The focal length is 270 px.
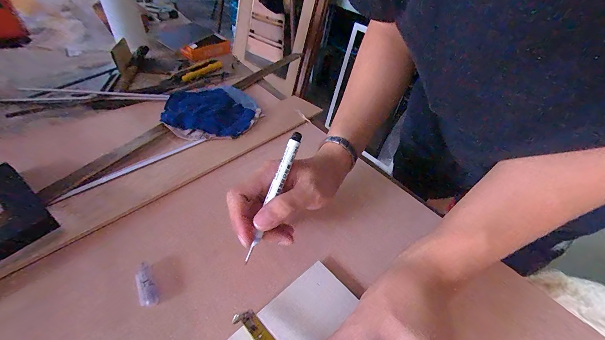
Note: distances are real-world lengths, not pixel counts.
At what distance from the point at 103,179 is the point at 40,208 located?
0.066 m

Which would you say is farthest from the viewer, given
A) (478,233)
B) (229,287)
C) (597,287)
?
(597,287)

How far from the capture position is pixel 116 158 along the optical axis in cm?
37.1

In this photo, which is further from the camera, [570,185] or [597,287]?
[597,287]

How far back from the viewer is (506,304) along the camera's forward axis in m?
0.275

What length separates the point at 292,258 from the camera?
0.295 metres

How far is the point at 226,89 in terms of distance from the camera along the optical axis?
1.796ft

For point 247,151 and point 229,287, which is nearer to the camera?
point 229,287

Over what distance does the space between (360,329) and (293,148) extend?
0.154m

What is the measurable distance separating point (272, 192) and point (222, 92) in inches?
13.72

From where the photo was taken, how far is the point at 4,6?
2.102 ft

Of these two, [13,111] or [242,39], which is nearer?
[13,111]

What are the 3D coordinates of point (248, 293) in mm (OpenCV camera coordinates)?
(-52, 121, 267)

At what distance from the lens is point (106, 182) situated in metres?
0.346

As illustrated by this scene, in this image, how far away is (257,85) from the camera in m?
0.576

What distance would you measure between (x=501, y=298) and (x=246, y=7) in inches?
84.86

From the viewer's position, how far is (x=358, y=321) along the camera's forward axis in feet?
0.666

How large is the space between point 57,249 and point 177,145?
185 mm

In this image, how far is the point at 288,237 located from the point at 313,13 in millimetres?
1651

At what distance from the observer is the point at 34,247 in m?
0.270

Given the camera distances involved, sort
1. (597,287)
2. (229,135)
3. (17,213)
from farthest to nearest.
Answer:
(597,287), (229,135), (17,213)

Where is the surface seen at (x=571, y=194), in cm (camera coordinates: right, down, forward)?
(23.5, 2.1, 23.9)

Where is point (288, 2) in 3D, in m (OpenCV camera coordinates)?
(-0.097, -1.197, 1.962)
